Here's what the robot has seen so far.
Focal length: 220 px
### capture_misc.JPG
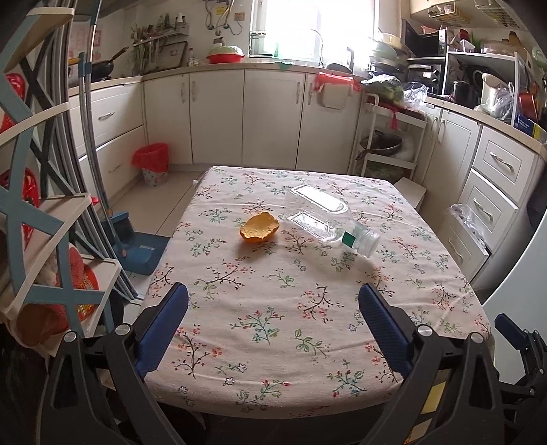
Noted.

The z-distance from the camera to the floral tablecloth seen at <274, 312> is 0.225 m.
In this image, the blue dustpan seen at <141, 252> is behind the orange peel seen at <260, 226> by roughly 0.432 m.
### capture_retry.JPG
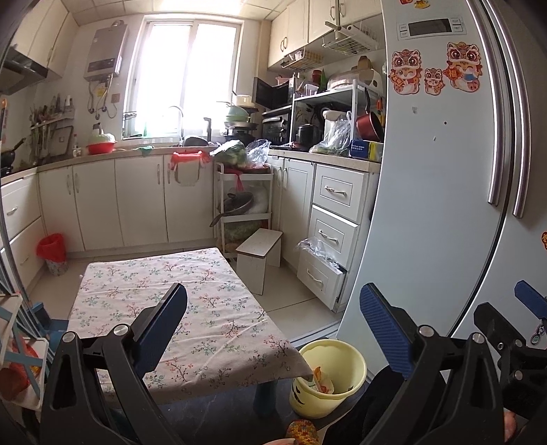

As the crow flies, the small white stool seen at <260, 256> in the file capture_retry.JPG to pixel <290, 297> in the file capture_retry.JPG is 0.309 m.
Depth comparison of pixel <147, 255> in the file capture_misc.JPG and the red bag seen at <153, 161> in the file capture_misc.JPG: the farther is the red bag seen at <153, 161> in the file capture_misc.JPG.
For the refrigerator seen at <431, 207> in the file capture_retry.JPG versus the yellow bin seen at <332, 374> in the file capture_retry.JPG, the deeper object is the yellow bin.
